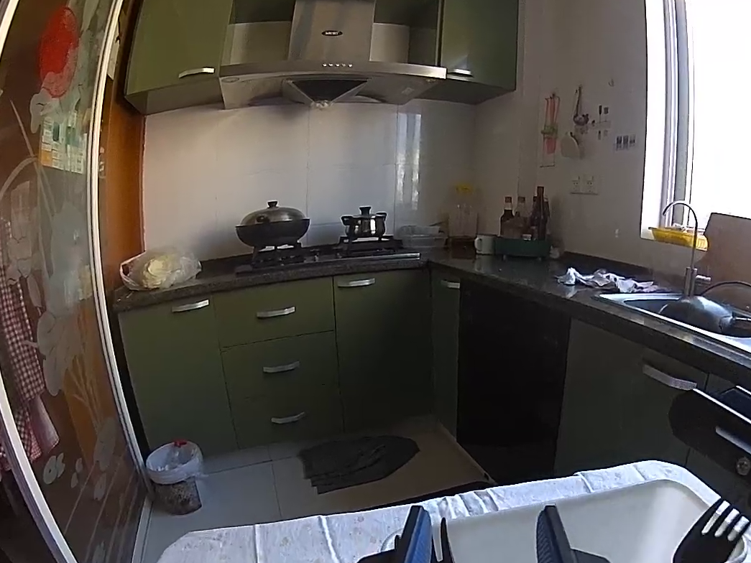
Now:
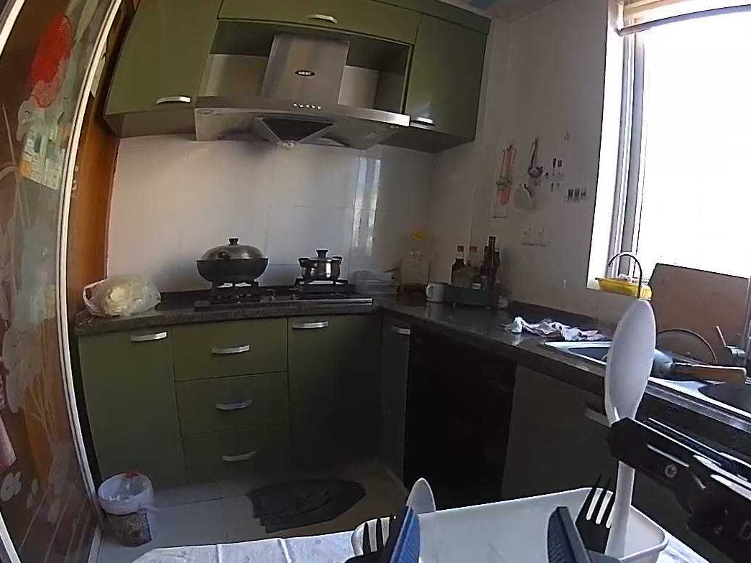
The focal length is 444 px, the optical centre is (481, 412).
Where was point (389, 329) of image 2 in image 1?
[438, 284]
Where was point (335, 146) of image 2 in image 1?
[371, 102]
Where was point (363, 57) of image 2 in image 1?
[391, 13]
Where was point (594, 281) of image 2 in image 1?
[648, 231]
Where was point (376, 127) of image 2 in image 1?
[412, 81]
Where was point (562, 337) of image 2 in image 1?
[617, 289]
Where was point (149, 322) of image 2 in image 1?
[190, 292]
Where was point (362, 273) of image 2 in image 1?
[408, 228]
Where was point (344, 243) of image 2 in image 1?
[388, 199]
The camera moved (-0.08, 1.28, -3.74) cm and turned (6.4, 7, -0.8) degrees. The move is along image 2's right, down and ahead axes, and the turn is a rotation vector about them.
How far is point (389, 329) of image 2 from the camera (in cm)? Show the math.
In image 1: (438, 284)
Lens distortion: small
With the camera's turn undone = (438, 284) rotated by (-6.4, -7, 0.8) degrees = (386, 333)
Disparity in y = 333 − 329 = 4 px, too small to triangulate
Depth by eye ≈ 172.5 cm
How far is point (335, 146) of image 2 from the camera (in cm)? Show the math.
In image 1: (371, 102)
Lens distortion: too large to triangulate
Depth by eye ≈ 188.1 cm
